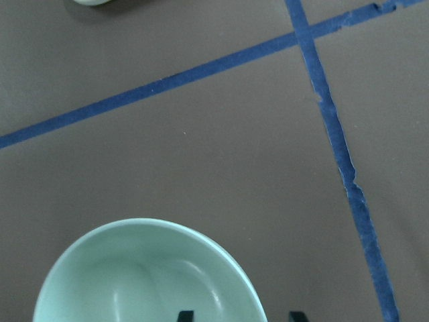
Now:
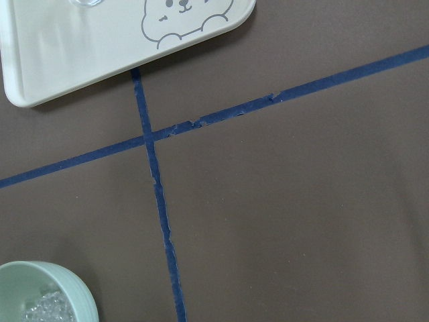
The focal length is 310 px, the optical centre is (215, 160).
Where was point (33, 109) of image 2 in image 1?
[97, 8]
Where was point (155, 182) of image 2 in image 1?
[320, 99]
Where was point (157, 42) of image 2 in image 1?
out of view
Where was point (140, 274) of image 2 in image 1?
[306, 239]
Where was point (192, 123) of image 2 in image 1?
[379, 6]
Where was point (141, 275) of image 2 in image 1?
[307, 241]
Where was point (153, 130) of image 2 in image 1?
[310, 23]
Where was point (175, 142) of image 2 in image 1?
[351, 37]
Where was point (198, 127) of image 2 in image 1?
[389, 12]
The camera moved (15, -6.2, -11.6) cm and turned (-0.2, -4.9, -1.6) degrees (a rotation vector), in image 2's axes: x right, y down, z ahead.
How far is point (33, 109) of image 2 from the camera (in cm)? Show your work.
Match in image 1: (97, 8)
Lens distortion: small
Without the rotation = (97, 8) rotated by (0.2, 4.9, 1.6) degrees = (130, 8)
Disparity in y = 8 - 109 = -101 px
Pixels from centre = 8 - 160 = -152 px
Depth = (focal length * move down - pixels from centre * move ahead) / disparity = (310 * (-6.2) - (-152) * (-11.6)) / (-101) = (-1922 - 1763.2) / (-101) = -3685.2 / (-101) = 36.5 cm
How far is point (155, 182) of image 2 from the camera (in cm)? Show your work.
Match in image 1: (320, 99)
Lens distortion: small
Without the rotation = (320, 99) rotated by (0.2, 4.9, 1.6) degrees = (352, 99)
Disparity in x = 352 - 155 = 197 px
Pixels from centre = 352 - 215 = 137 px
Depth = (focal length * move right - pixels from centre * move ahead) / disparity = (310 * 15 - 137 * (-11.6)) / 197 = (4650 - (-1589.2)) / 197 = 6239.2 / 197 = 31.7 cm
